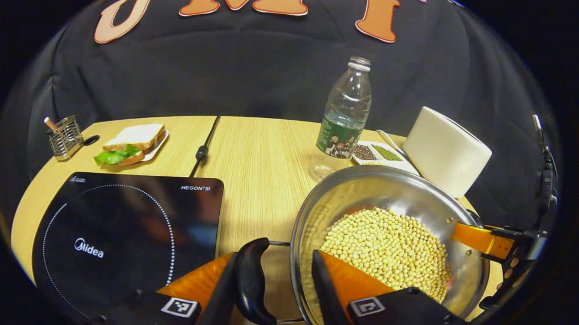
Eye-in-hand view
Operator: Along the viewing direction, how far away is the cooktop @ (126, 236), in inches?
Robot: 4.4
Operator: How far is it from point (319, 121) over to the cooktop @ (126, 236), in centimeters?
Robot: 56.2
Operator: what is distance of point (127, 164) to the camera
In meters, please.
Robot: 0.253
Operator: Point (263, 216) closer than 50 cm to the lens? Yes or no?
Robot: Yes.
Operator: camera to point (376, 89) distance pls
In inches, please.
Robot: 20.3
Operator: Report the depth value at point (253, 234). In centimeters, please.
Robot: 19.6
